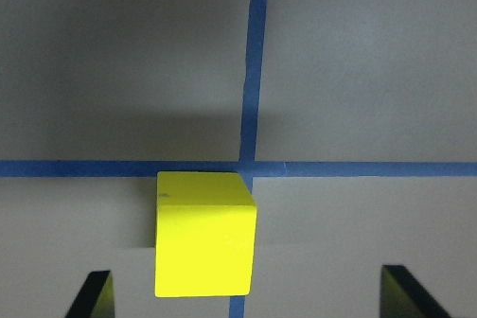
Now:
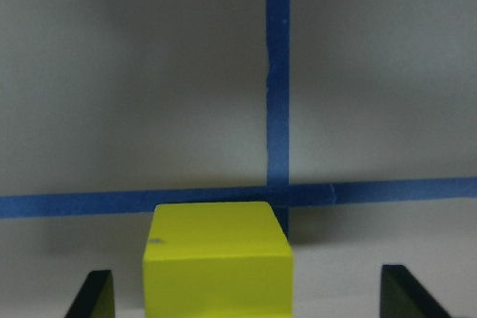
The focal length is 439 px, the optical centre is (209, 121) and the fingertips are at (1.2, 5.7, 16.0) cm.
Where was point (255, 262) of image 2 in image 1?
[233, 212]
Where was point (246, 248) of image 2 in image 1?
[227, 202]
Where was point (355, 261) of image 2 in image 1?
[297, 218]
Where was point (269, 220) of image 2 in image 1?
[241, 185]
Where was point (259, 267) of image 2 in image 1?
[236, 215]
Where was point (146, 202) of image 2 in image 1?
[150, 169]
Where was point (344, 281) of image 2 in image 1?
[289, 232]
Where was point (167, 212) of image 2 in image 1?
[167, 176]
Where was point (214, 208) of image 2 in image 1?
[201, 175]
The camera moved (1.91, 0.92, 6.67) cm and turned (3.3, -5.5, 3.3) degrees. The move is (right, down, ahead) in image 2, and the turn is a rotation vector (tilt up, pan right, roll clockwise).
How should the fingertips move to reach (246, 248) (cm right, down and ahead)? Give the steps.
Same point in image 1: (227, 202)
Lens distortion: small
Without the rotation = (227, 202) rotated by (-3.3, 5.5, -3.3) degrees = (275, 227)
Shift in x = 275 − 246 = 29 px
Pixels from centre = 275 − 209 = 66 px
Depth = (focal length × move right − pixels from centre × move ahead) ÷ shift = (439 × 1.91 − 66 × 6.67) ÷ 29 = (838.49 − 440.22) ÷ 29 = 398.27 ÷ 29 = 13.7 cm
Right of the camera = (x − centre x) × depth ÷ focal length = (246 − 209) × 13.7 ÷ 439 = 1.2 cm
Down from the camera = (y − centre y) × depth ÷ focal length = (248 − 121) × 13.7 ÷ 439 = 4.0 cm
Offset = (right, down, depth) − fingertips = (1.2, 4.0, 13.7) − (1.2, 5.7, 16.0) = (0.0, -1.7, -2.3) cm
Between the fingers? no
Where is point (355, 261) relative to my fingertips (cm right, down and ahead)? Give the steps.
Same point in image 1: (297, 218)
Lens distortion: small
Without the rotation = (297, 218) rotated by (-3.3, 5.5, -3.3) degrees = (350, 241)
Shift in y = 241 − 261 = -20 px
Pixels from centre = 241 − 121 = 120 px
Depth = (focal length × move down − pixels from centre × move ahead) ÷ shift = (439 × 0.92 − 120 × 6.67) ÷ (-20) = (403.88 − 800.4) ÷ (-20) = -396.52 ÷ (-20) = 19.8 cm
Right of the camera = (x − centre x) × depth ÷ focal length = (355 − 209) × 19.8 ÷ 439 = 6.6 cm
Down from the camera = (y − centre y) × depth ÷ focal length = (261 − 121) × 19.8 ÷ 439 = 6.3 cm
Offset = (right, down, depth) − fingertips = (6.6, 6.3, 19.8) − (1.2, 5.7, 16.0) = (5.4, 0.6, 3.8) cm
Between the fingers? no
